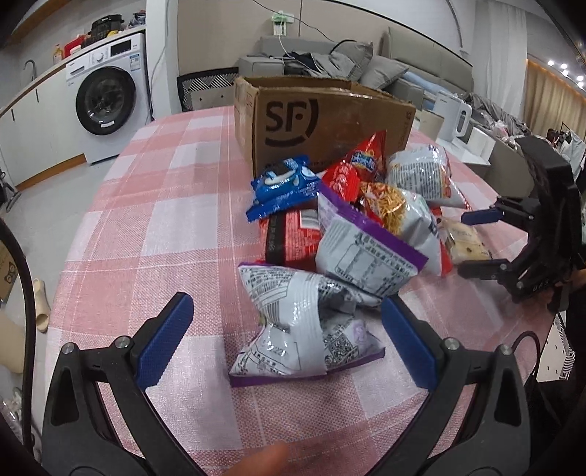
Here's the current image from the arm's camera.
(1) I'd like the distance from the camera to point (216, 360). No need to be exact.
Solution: 15 cm.
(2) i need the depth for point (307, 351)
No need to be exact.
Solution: 12 cm.
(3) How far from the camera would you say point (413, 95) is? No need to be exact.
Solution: 167 cm.
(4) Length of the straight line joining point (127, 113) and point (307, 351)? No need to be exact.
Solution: 214 cm.
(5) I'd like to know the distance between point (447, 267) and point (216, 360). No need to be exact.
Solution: 24 cm.
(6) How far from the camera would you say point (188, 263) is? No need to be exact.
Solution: 22 cm.
